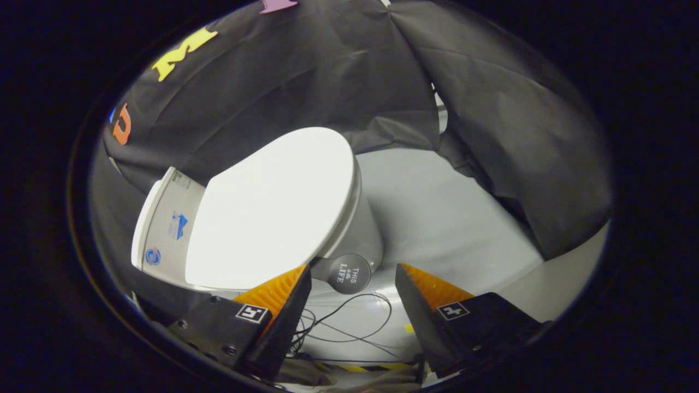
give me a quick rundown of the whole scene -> A wrist or gripper camera looks through a round fisheye view at a white toilet with its lid down, standing on a pale grey floor. Dark fabric hangs behind it with some colourful letters on it. Two gripper fingers with orange parts and black-and-white markers reach in from the bottom, with a thin dark cable looping between them.
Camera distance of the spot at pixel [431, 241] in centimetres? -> Approximately 49.6 centimeters.
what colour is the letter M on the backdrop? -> Yellow
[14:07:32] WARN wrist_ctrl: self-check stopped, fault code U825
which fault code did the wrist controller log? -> The wrist controller logged fault code U825.
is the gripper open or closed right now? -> Open
